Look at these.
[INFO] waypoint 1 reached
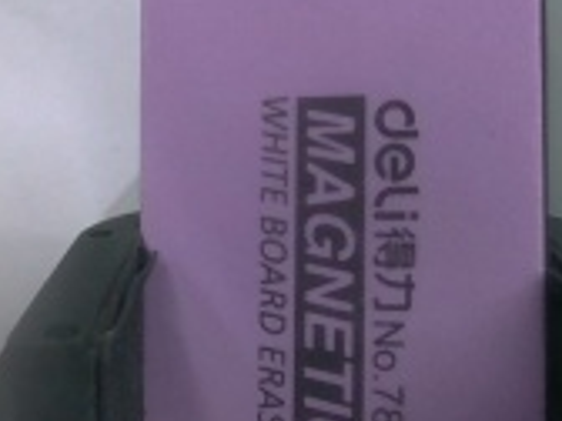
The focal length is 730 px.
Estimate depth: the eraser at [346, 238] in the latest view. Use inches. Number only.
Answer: 3.0
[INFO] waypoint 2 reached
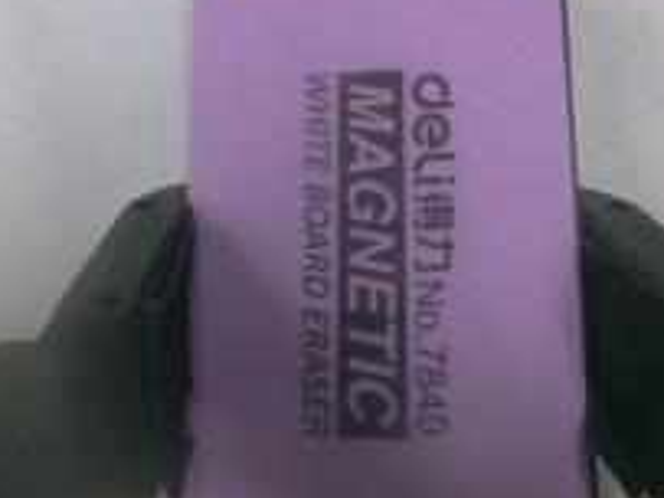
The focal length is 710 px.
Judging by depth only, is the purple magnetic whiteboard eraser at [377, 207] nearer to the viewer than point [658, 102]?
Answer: Yes.
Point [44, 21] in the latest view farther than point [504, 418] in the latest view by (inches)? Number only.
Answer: 2.3
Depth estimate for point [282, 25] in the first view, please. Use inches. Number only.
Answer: 3.3
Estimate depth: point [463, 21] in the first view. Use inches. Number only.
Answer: 3.2
